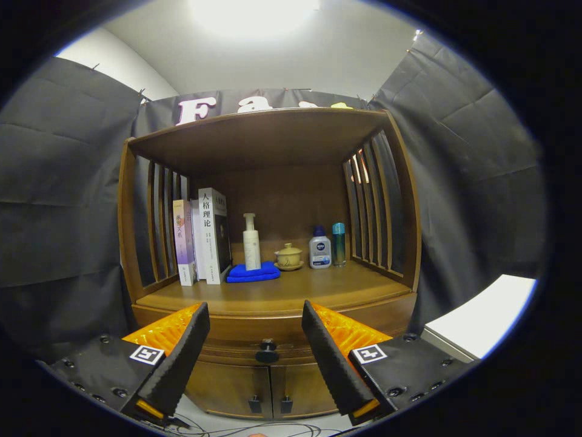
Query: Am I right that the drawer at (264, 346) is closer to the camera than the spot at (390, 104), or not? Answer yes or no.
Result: Yes.
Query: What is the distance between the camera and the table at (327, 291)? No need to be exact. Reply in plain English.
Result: Around 0.37 m.
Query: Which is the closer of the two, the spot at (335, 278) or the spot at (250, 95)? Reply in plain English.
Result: I'd say the spot at (335, 278).
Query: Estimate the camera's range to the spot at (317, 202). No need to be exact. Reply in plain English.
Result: 0.66 m from the camera.
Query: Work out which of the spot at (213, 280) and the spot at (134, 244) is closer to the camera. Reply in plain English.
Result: Going with the spot at (134, 244).
